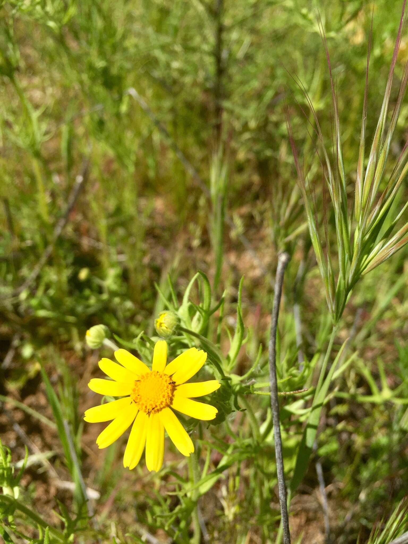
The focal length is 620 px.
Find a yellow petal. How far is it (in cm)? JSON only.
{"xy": [136, 441], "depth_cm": 14.7}
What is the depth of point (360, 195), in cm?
13.7
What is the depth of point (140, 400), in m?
0.147
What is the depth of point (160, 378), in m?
0.149
